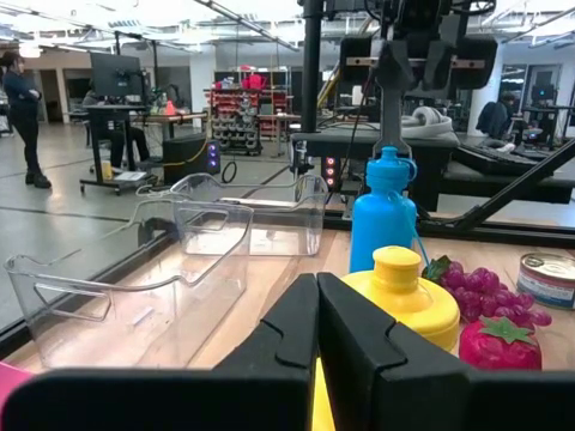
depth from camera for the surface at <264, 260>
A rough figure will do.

621 mm.

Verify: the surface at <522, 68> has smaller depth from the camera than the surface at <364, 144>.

No.

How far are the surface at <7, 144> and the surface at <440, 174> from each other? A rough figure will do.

6976 mm.

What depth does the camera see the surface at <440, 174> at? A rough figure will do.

1033 mm.

